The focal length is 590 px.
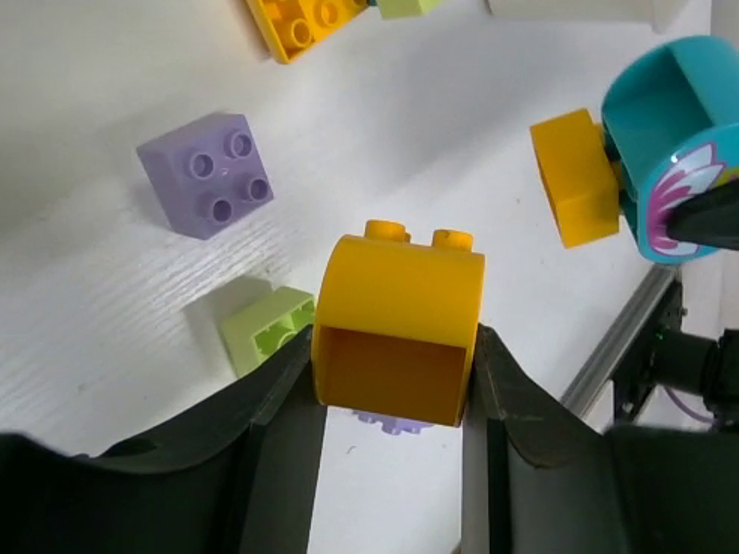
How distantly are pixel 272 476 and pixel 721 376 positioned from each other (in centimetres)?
57.9

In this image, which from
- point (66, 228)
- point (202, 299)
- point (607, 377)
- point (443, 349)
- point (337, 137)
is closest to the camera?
point (443, 349)

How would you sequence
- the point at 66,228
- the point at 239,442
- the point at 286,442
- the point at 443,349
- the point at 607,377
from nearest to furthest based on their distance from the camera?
the point at 239,442
the point at 286,442
the point at 443,349
the point at 66,228
the point at 607,377

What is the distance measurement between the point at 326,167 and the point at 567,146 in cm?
10.7

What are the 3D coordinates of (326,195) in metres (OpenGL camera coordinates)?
(-0.018, 0.035, -0.255)

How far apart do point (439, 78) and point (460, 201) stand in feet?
0.22

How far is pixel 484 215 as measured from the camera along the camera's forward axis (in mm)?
348

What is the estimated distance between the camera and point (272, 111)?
22.7 cm

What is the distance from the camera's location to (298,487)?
111mm

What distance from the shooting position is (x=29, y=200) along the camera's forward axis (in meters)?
0.17

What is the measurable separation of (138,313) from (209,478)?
149mm

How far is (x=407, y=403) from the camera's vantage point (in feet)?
0.42

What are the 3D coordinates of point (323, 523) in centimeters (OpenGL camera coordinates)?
(-2.2, -12.2, -29.2)

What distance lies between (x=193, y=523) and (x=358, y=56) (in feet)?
0.74

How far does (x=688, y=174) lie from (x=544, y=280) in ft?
0.93

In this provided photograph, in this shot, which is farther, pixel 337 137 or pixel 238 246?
pixel 337 137

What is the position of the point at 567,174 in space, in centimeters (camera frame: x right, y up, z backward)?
(6.0, 3.1, -17.6)

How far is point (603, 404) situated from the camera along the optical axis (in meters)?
0.54

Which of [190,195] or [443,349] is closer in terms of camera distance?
[443,349]

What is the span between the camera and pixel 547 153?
18.1cm

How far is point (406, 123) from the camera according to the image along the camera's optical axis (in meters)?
0.28

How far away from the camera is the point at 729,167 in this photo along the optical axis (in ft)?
0.47

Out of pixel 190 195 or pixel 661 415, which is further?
pixel 661 415
